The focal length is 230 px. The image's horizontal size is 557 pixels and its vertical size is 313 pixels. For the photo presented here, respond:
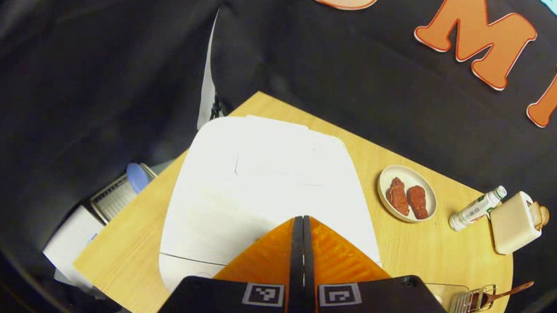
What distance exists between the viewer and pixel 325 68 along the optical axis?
67.9 cm

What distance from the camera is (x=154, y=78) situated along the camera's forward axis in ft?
2.27

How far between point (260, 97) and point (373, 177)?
0.49 m

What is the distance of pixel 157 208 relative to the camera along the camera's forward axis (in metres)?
0.41

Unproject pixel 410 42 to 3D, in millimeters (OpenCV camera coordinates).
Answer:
(371, -359, 475)

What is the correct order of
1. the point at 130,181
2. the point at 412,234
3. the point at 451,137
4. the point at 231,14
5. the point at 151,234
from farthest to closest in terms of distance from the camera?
the point at 130,181
the point at 231,14
the point at 451,137
the point at 412,234
the point at 151,234

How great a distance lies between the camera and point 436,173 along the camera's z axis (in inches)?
26.01

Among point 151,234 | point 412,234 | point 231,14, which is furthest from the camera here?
point 231,14

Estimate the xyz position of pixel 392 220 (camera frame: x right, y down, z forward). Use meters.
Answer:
(0.279, 0.191, 0.493)

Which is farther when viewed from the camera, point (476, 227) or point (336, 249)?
point (476, 227)

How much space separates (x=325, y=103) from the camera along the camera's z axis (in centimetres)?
76.8

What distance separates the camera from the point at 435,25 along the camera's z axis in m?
0.40

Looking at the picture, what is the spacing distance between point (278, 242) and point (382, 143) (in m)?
0.74

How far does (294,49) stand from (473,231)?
948mm

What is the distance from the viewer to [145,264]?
12.30 inches

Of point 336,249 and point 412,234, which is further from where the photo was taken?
point 412,234

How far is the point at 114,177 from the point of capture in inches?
32.46

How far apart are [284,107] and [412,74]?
17.35 inches

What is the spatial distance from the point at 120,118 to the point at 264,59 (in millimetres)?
600

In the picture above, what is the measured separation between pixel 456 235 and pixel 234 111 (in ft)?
2.66

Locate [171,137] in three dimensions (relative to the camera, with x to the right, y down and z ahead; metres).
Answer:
(-0.551, -0.097, 1.063)

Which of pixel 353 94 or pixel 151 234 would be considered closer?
pixel 151 234

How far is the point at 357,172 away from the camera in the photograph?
0.59 metres
